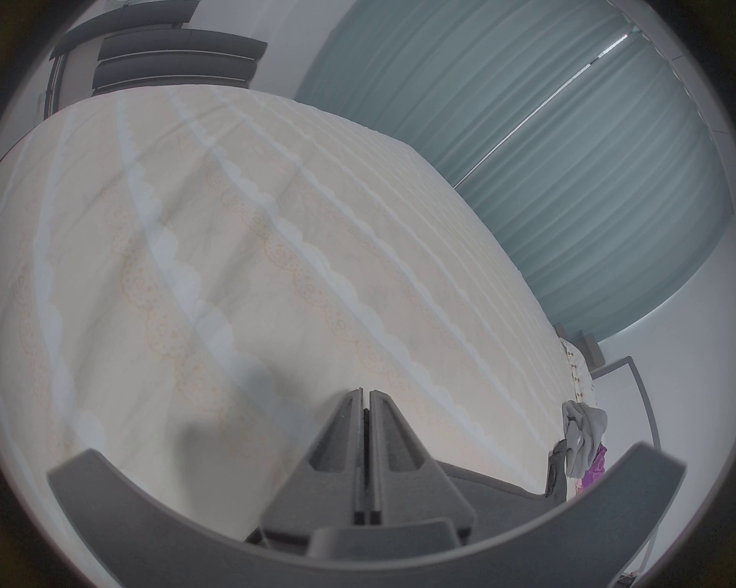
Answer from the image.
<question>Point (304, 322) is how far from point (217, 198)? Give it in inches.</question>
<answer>4.2 in</answer>
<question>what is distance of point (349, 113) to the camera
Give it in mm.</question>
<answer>1228 mm</answer>
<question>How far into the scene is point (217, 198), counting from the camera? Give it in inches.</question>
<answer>4.3 in</answer>
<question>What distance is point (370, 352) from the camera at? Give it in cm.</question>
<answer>12.3 cm</answer>
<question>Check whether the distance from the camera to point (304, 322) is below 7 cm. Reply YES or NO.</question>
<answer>NO</answer>
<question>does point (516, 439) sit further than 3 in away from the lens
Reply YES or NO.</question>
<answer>YES</answer>
